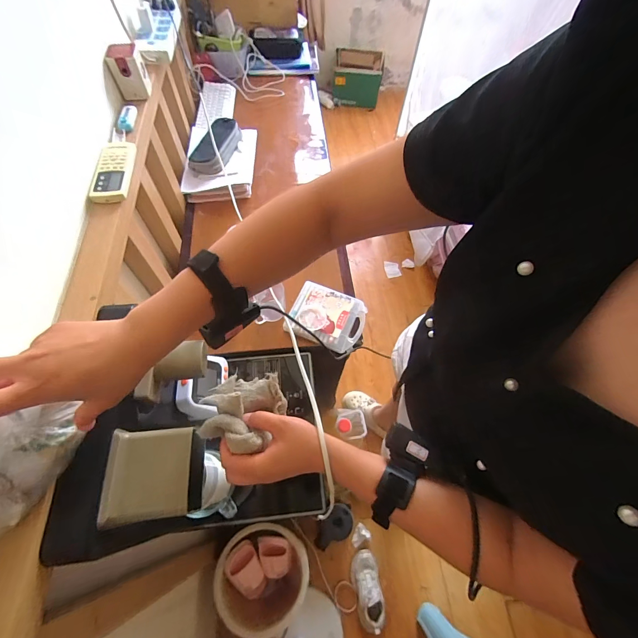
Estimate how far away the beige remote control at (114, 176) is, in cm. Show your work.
Edge pixels: (121, 141), (106, 203)
Real span parallel to the image plane ~ 11.7 cm
Span in the image = sqrt((121 - 106)**2 + (203 - 141)**2) = 64 px
Focal length ~ 320 px
Distance = focal length * real span / span in the image = 320 * 11.7 / 64 = 58.5 cm
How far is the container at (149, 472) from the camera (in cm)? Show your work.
Edge pixels: (103, 480), (201, 480)
Real span parallel to the image plane ~ 12.3 cm
Span in the image = 201 - 103 = 98 px
Distance = focal length * real span / span in the image = 320 * 12.3 / 98 = 40.2 cm
